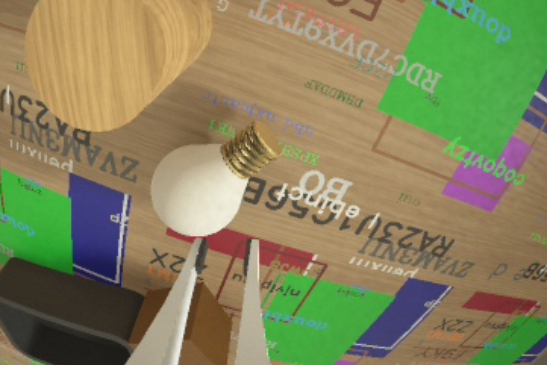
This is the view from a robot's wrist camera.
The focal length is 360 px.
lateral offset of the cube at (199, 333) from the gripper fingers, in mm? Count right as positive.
-16

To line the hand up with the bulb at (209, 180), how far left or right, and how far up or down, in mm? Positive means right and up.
[-1, 34]

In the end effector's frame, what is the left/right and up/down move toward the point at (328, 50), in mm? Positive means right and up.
[36, 68]

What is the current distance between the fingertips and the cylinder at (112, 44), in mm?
88

